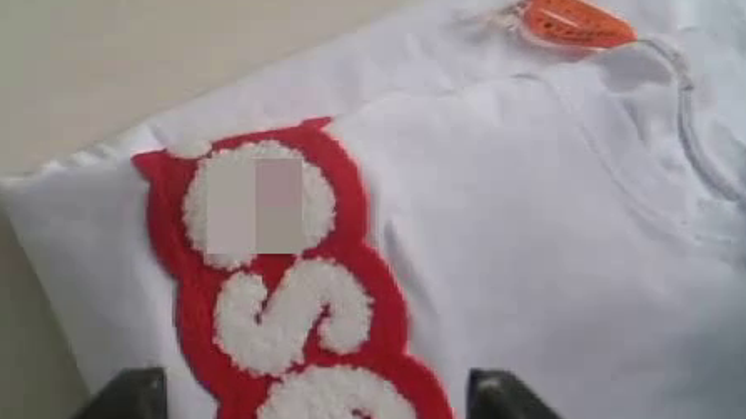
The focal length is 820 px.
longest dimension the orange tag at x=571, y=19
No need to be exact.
Approx. 5 cm
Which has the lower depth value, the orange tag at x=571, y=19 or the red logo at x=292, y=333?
The red logo
